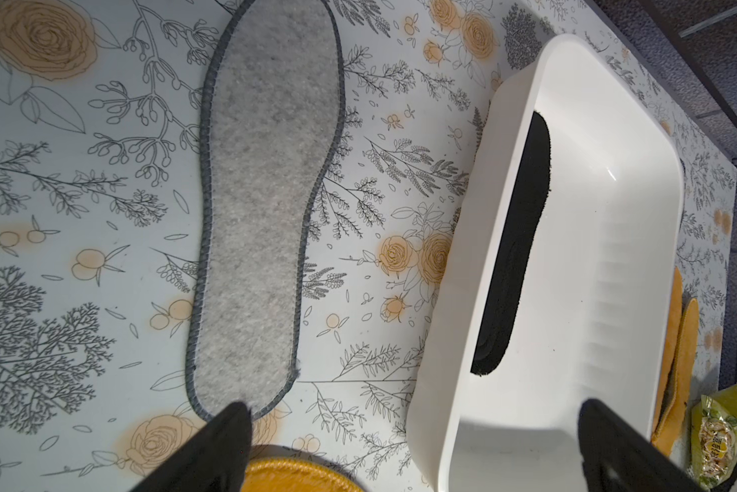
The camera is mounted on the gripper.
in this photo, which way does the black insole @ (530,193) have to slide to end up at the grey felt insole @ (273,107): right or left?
Left
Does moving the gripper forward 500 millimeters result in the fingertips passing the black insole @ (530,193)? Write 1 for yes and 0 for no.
1
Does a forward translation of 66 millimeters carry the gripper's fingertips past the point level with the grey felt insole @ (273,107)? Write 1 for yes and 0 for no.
0
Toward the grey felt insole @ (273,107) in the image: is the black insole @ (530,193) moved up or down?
Up
